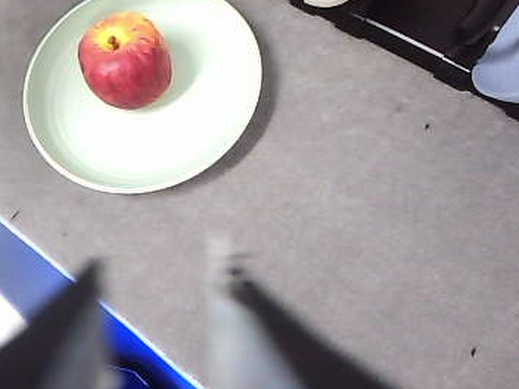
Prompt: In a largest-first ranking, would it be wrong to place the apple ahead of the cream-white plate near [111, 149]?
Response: yes

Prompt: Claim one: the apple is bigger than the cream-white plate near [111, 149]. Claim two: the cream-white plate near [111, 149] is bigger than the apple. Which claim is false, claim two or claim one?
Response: claim one

